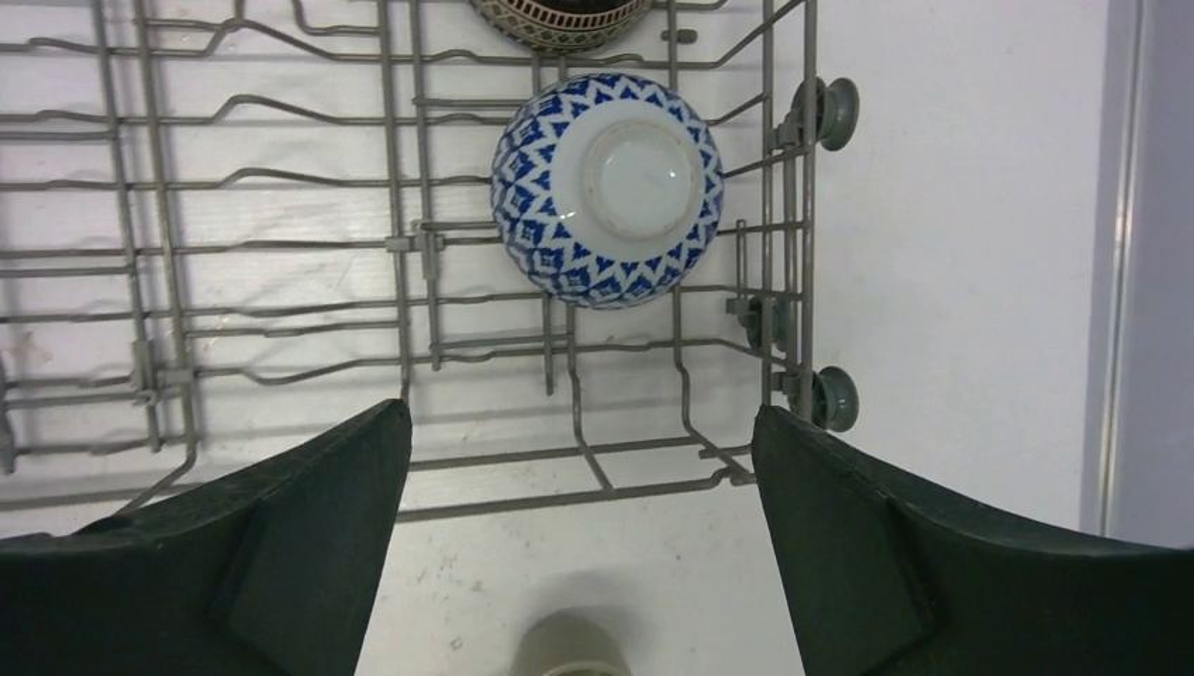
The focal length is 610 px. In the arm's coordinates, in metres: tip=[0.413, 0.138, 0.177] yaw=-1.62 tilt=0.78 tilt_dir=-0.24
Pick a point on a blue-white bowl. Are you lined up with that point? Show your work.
Blue-white bowl: at (607, 190)
Where the gripper would land if it went straight down: (524, 338)
Gap right in the image ≈ 0.031 m
Gap up in the image ≈ 0.068 m
Image right, in the arm's axes = (cos(yaw), sin(yaw)) = (cos(-1.62), sin(-1.62)) = (-0.049, -0.999)
Image up, in the arm's axes = (-sin(yaw), cos(yaw)) = (0.999, -0.049)
Move = gap right × image right + gap up × image up = 0.031 × (-0.049, -0.999) + 0.068 × (0.999, -0.049) = (0.066, -0.034) m
New position = tip + move = (0.413, 0.138) + (0.066, -0.034) = (0.479, 0.104) m
Distance to move = √(0.066² + (-0.034)²) = 0.074 m
Lined up (within 0.02 m)? 0.074 ≥ 0.02, so no
